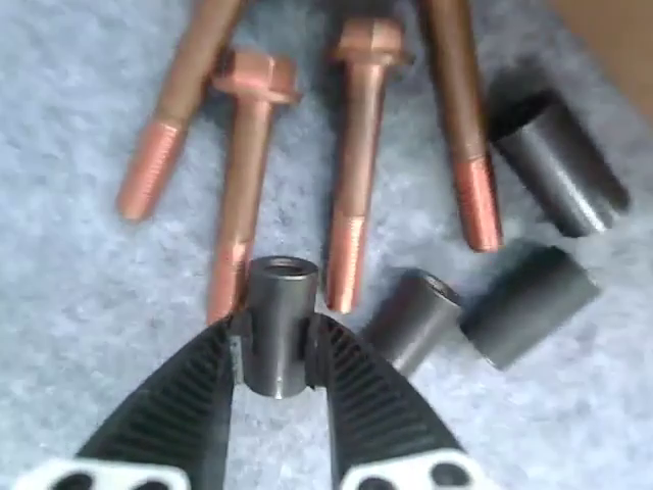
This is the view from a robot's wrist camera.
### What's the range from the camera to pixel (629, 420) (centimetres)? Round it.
15 cm

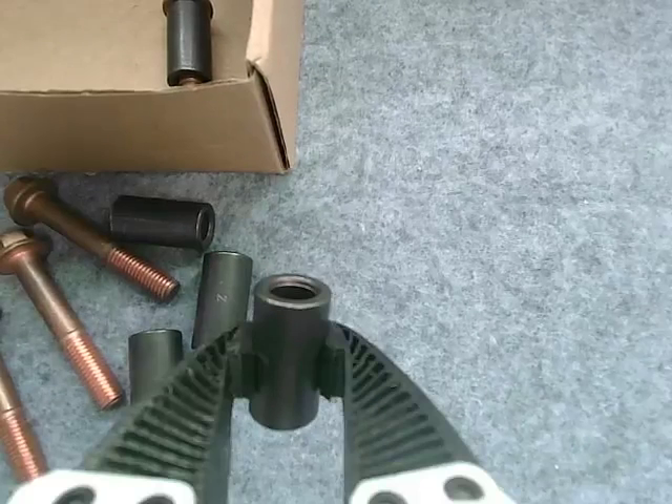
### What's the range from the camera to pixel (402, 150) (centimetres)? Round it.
19 cm

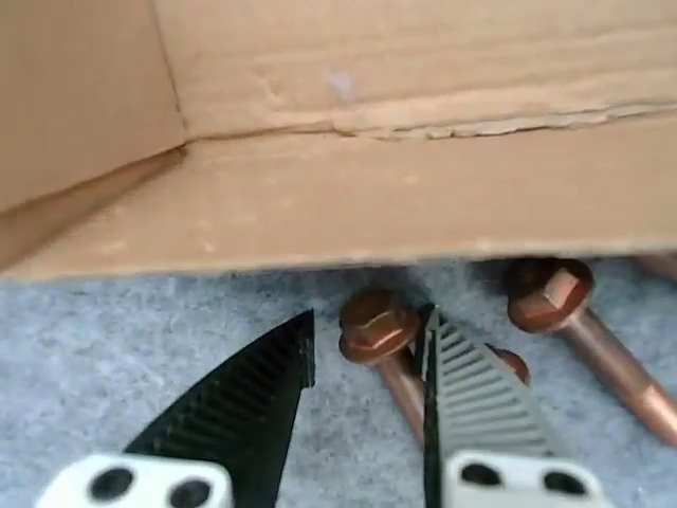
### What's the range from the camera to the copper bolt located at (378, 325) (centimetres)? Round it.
10 cm

